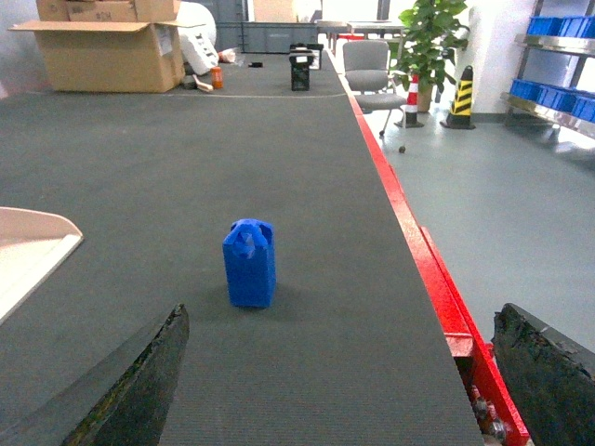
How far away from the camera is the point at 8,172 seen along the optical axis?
76.1 cm

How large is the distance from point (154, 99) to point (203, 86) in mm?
218

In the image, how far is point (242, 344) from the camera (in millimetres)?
371

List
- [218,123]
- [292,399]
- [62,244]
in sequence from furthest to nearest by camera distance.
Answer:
1. [218,123]
2. [62,244]
3. [292,399]

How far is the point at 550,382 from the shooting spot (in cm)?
8.0

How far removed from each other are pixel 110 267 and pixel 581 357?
0.510 m

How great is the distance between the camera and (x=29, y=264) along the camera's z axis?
48.0 centimetres

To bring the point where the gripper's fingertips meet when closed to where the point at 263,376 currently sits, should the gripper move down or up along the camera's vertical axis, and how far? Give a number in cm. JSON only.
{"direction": "down", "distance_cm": 11.1}

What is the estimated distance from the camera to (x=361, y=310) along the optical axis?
0.413 metres

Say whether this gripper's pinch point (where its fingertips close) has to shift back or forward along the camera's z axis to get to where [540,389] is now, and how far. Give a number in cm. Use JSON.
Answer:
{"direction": "back", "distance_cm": 1.9}

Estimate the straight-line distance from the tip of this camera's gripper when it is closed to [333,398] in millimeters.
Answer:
252

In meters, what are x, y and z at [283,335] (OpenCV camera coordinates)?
(-0.021, 0.108, 0.381)

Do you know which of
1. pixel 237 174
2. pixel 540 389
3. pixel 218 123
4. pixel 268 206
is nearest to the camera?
pixel 540 389

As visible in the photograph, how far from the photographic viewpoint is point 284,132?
3.382 feet

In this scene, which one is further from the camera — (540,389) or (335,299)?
(335,299)

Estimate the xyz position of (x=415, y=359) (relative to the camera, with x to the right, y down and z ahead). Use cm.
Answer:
(10.7, 12.4, 35.6)

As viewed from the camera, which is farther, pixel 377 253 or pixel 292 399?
pixel 377 253

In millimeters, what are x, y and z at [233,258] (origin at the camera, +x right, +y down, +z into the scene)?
(-72, 29, 384)

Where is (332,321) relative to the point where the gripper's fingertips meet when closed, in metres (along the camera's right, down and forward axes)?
(0.021, 0.075, 0.296)

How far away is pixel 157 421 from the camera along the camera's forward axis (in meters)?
0.083

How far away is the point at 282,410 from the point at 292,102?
1203mm

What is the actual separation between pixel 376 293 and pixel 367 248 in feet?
0.326

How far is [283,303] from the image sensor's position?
0.423 metres

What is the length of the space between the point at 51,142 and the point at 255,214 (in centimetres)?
67.1

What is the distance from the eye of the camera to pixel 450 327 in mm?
398

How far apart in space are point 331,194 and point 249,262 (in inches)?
13.13

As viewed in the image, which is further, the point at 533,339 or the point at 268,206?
the point at 268,206
